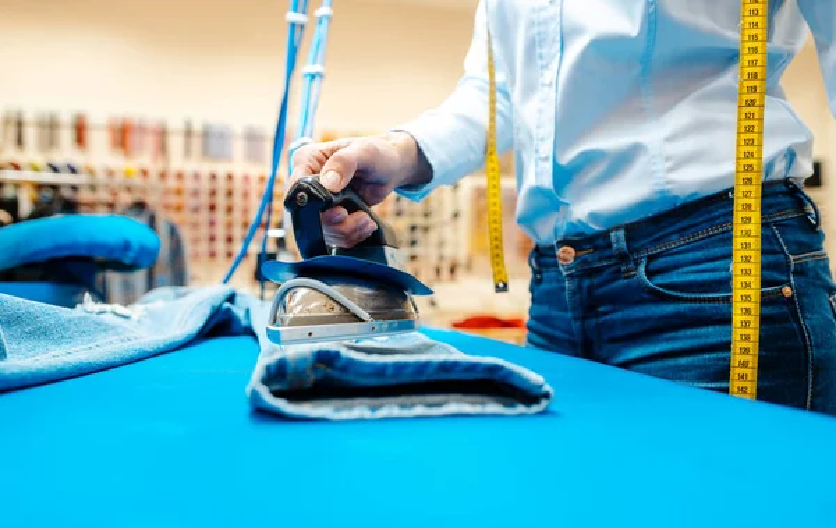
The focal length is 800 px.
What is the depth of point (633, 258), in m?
0.580
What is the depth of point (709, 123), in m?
0.570
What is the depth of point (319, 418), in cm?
38.2
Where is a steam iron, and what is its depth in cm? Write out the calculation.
Location: (339, 277)
Edge pixels: (287, 192), (375, 336)
Apparent size = sqrt((375 - 287)**2 + (336 - 192)**2) = 169 px
Real size ~ 11.1 cm
Depth = focal length * real size / apparent size = 800 * 11.1 / 169 = 52.5 cm
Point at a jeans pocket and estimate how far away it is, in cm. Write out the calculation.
Location: (711, 269)
Edge pixels: (636, 275), (790, 264)
Apparent size = sqrt((790 - 636)**2 + (275 - 264)**2) = 154 px
Real size ~ 10.7 cm
Depth = focal length * real size / apparent size = 800 * 10.7 / 154 = 55.6 cm
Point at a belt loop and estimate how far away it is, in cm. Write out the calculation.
Location: (808, 201)
Edge pixels: (790, 179), (821, 227)
Apparent size = sqrt((821 - 790)**2 + (227 - 179)**2) = 57 px
Real size ~ 4.0 cm
Depth = focal length * real size / apparent size = 800 * 4.0 / 57 = 56.1 cm
